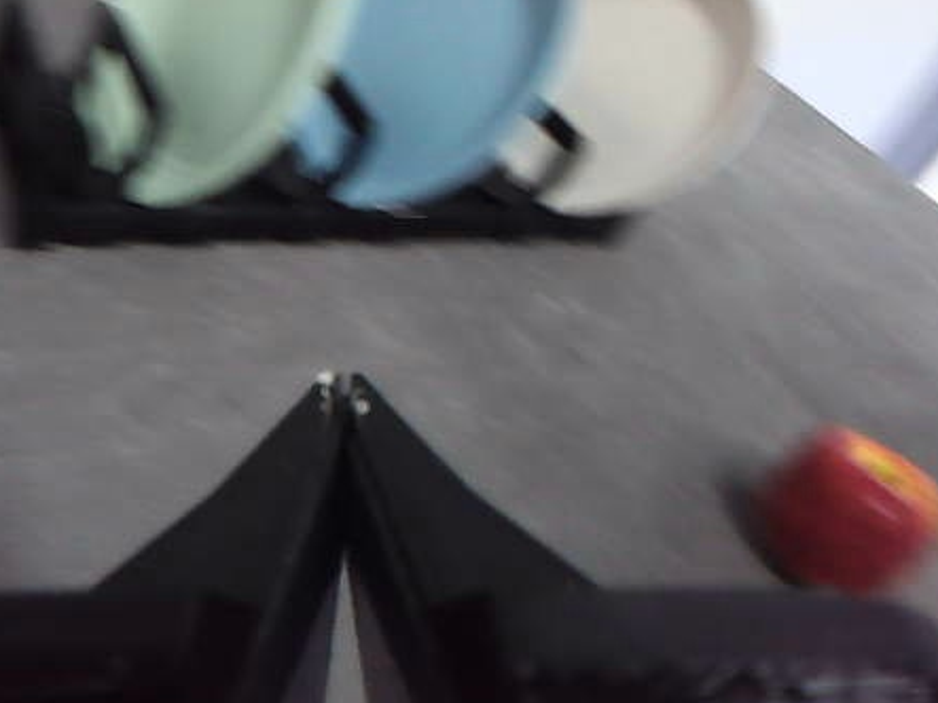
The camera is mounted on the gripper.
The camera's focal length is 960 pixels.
> Lateral shift needed to align the end effector with the apple at <852, 505>?
[a] 22.0 cm to the left
[b] 22.0 cm to the right
[b] 22.0 cm to the right
> In its own camera frame, must the tool tip rise or drop to point straight at the apple at <852, 505>?
[a] down
[b] up
[a] down
> What is the depth gap between the gripper fingertips and the apple at <852, 505>, along the approach direction only?
[a] 4.6 cm
[b] 13.5 cm
[c] 7.9 cm
[d] 23.2 cm
[d] 23.2 cm
